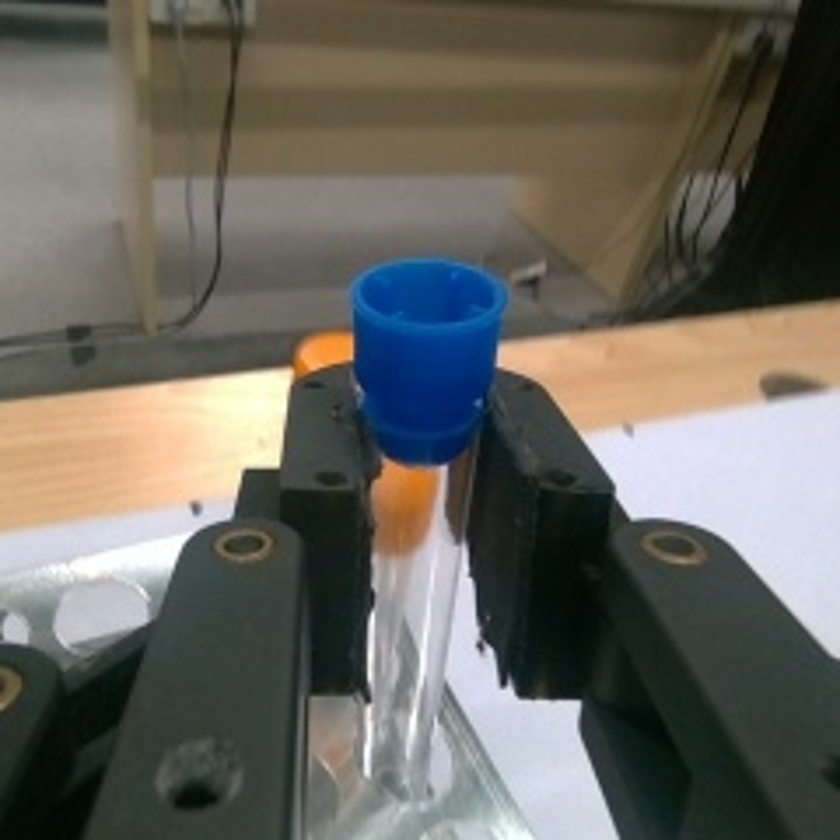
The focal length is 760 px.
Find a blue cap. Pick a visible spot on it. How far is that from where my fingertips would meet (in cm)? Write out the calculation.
Where the fingertips would meet: pixel (399, 433), depth ≈ 11.2 cm
Blue cap: pixel (428, 302), depth ≈ 10.1 cm
Ahead = object depth − fingertip depth = 10.1 − 11.2 = -1.1 cm
Right of the fingertips ≈ 0.3 cm
Down from the fingertips ≈ -1.8 cm
Straight-line distance = √(ahead² + right² + down²) = √((-1.1)² + 0.3² + (-1.8)²) = 2.1 cm
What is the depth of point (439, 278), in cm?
9.9
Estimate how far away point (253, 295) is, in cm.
175.1
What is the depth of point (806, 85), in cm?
122.0
